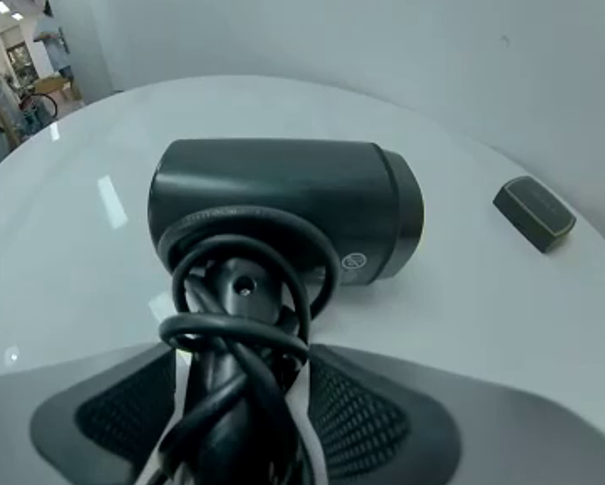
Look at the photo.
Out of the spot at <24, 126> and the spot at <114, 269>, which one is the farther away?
The spot at <24, 126>.
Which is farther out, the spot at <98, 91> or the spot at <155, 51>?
The spot at <98, 91>.
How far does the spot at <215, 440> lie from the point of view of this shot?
8.0 cm.
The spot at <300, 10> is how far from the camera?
33.2 cm.
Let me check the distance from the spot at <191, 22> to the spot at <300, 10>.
45.2 cm.
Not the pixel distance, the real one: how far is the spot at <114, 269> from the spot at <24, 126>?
404.3 cm.
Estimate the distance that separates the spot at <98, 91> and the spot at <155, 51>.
203.4 cm.
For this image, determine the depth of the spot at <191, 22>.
53.1 cm.
